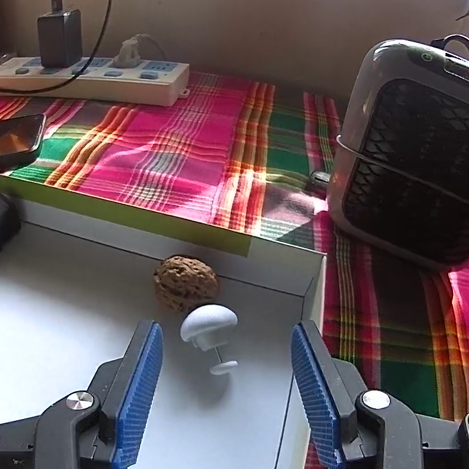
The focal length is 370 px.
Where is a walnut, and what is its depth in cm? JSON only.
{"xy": [184, 283], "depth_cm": 16.3}
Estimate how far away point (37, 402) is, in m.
0.136
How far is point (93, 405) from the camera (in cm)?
7.4
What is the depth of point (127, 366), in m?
0.090
